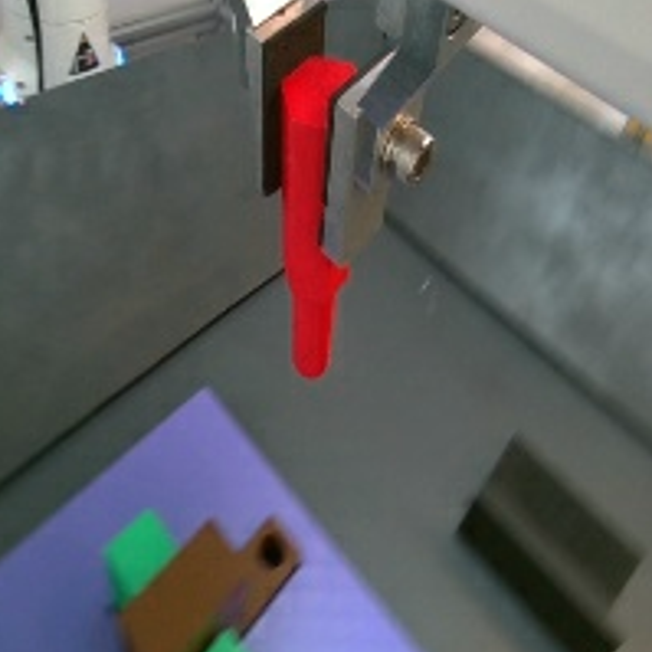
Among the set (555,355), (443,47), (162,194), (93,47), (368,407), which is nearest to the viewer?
(443,47)

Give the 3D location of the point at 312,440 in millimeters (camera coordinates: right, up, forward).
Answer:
(-13, -80, 483)

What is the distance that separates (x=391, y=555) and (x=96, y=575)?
9.22 inches

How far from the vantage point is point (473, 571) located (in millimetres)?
448

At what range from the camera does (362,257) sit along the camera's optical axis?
645mm

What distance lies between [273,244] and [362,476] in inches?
8.77

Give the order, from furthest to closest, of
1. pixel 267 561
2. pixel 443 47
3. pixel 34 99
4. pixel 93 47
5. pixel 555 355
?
pixel 555 355, pixel 93 47, pixel 34 99, pixel 267 561, pixel 443 47

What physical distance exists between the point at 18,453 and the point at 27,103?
21.8 centimetres

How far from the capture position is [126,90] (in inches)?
18.19

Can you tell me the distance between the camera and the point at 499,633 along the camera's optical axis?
42.3 cm

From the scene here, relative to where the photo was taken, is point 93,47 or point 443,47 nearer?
point 443,47

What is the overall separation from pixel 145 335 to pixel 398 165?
41.0 centimetres

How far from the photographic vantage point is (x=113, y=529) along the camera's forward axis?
341 millimetres

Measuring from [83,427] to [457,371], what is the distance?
38.0 centimetres

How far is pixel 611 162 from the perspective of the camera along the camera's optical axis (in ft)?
2.012

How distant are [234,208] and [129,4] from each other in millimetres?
596

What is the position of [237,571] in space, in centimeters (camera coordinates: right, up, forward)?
(-4.6, -9.5, 26.4)

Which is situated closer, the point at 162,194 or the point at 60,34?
the point at 162,194

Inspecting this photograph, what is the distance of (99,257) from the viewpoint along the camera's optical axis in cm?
44.5

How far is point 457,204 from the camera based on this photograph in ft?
2.178

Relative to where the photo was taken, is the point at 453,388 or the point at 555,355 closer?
the point at 453,388

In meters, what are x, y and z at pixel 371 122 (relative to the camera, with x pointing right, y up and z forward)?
(0.009, 0.032, 0.106)

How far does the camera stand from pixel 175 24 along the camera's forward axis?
36.70 inches
